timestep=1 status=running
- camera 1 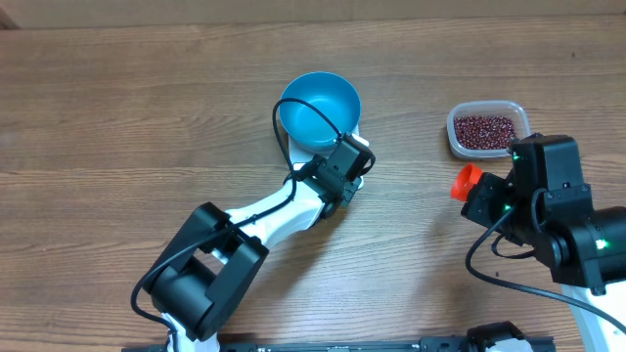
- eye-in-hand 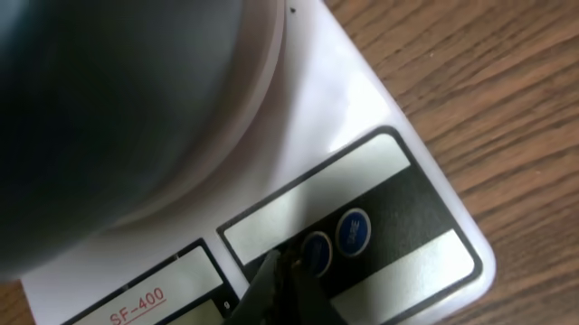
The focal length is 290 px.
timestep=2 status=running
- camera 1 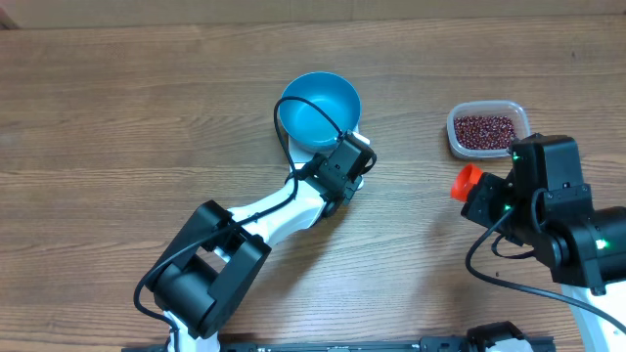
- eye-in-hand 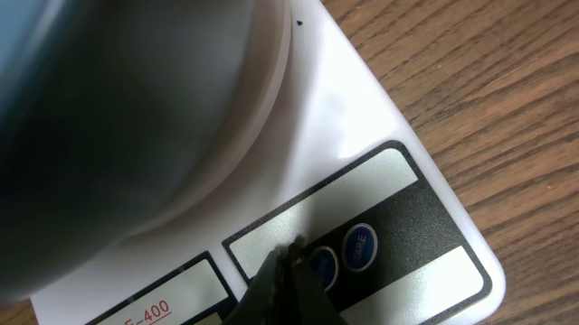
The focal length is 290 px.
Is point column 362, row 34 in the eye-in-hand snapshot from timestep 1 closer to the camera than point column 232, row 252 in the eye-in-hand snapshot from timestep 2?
Nope
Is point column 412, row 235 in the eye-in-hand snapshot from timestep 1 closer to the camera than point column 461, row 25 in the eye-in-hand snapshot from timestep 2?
Yep
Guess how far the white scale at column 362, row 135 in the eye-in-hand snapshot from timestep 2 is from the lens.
3.7 in
